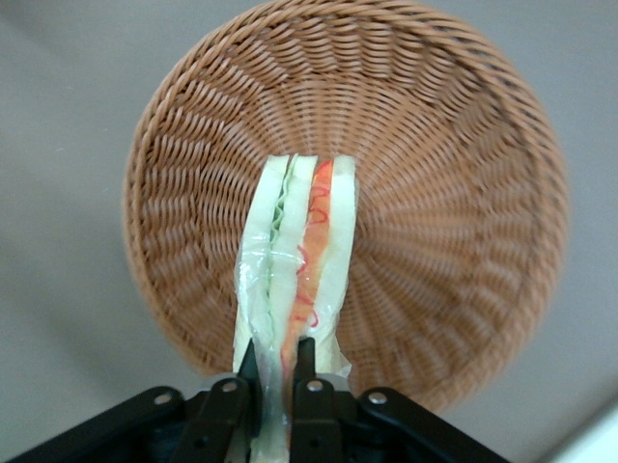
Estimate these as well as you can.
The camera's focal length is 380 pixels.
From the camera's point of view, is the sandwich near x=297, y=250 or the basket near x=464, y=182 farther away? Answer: The basket sits farther back.
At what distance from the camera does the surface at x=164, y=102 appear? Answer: It's roughly 24.6 cm from the lens.
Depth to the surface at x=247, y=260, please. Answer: It's roughly 15.9 cm from the lens.
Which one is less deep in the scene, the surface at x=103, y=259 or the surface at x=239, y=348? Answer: The nearer one is the surface at x=239, y=348.
